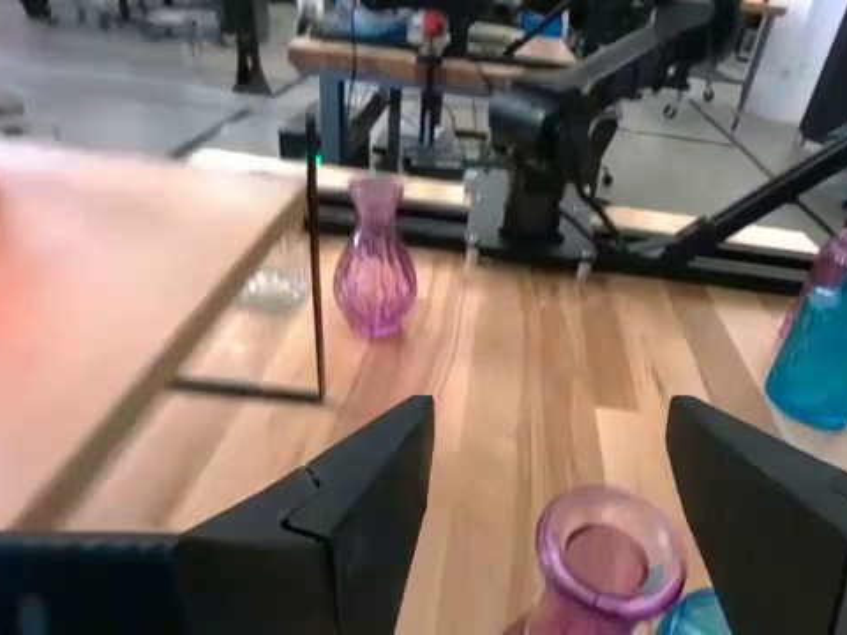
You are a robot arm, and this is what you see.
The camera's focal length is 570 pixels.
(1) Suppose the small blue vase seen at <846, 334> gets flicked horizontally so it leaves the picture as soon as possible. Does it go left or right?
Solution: Right
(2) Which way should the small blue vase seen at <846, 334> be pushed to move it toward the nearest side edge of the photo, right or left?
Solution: Right
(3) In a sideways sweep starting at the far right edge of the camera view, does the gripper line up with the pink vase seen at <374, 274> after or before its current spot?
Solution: After
